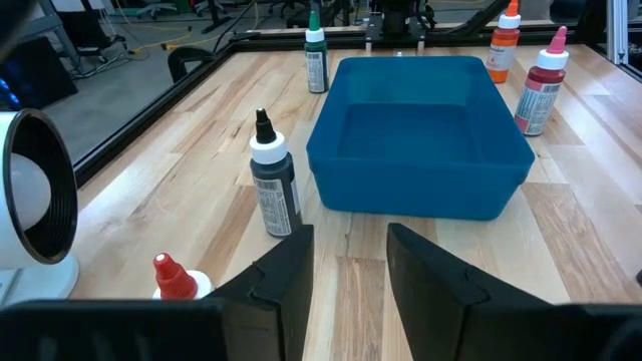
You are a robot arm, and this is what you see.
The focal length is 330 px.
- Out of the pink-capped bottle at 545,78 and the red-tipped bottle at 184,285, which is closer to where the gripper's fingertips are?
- The red-tipped bottle
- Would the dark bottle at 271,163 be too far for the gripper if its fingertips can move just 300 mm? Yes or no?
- No
